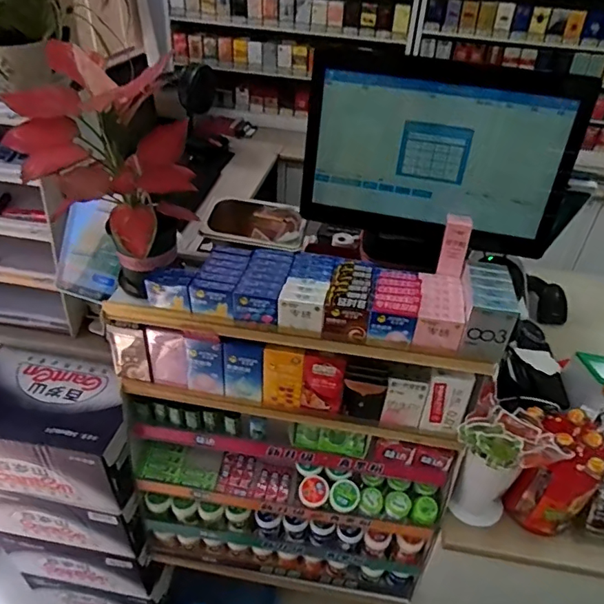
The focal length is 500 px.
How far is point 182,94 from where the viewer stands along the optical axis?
6.051 feet

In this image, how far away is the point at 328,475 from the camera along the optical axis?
0.919 metres

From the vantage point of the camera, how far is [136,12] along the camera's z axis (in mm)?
2040

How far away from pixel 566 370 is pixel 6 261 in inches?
44.19

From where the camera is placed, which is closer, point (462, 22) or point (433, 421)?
point (433, 421)

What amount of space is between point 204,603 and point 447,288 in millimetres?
1124

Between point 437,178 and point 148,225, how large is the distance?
16.73 inches

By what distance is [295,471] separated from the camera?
98.2 cm

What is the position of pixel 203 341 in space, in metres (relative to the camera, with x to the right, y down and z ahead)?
(-0.154, 0.064, 0.784)

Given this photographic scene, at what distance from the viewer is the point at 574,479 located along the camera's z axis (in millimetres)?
782

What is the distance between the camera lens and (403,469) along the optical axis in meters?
0.889

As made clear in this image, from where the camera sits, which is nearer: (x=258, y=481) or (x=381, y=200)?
(x=381, y=200)

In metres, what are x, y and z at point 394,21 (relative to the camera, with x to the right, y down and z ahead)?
(0.353, -1.057, 1.914)

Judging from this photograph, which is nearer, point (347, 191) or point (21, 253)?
point (347, 191)

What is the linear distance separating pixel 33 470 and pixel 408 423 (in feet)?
2.285

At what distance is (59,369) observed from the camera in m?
1.016

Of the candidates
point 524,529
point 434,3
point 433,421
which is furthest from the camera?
point 434,3

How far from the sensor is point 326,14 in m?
1.968

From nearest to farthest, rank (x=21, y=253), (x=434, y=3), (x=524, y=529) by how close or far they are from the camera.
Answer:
(x=524, y=529)
(x=21, y=253)
(x=434, y=3)

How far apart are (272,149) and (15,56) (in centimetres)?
126.6

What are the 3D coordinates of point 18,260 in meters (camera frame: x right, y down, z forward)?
(-0.568, -0.081, 1.019)

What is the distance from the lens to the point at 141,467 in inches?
38.95

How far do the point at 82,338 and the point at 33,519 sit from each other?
0.397 m
